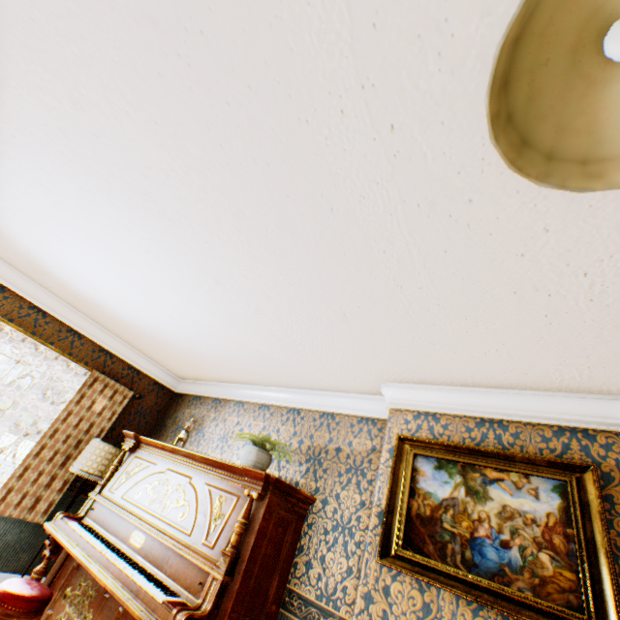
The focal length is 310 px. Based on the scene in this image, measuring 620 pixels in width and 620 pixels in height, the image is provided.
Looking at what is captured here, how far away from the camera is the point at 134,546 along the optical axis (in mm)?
2988

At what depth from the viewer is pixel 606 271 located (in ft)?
5.07

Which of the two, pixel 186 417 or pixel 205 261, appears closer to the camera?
pixel 205 261

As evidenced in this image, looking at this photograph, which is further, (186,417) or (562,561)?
(186,417)

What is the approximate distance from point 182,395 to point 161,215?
4296 millimetres

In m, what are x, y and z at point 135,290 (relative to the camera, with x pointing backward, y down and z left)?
(-3.43, -0.22, 1.94)

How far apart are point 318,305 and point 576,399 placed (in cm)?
211

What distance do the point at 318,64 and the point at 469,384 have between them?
2.64 meters

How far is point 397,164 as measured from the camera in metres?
1.46

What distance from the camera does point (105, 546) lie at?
2.94m

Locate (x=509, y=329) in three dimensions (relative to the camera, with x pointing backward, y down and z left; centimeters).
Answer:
(-208, 13, -134)

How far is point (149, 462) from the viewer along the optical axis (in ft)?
12.4

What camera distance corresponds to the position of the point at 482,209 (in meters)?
1.50

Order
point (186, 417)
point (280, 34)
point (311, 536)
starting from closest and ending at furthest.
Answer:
point (280, 34) → point (311, 536) → point (186, 417)

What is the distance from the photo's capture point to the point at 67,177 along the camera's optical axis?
2.29 m

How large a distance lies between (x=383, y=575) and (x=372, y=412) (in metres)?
1.49

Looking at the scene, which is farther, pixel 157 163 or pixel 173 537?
pixel 173 537

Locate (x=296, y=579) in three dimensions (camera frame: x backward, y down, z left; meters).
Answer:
(-2.92, 2.54, 0.12)

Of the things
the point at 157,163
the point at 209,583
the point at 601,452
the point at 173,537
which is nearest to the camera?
the point at 157,163

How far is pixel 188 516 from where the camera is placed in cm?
294

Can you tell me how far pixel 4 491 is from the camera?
3836mm

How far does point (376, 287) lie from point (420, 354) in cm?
86

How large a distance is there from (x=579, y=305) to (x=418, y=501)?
6.18ft
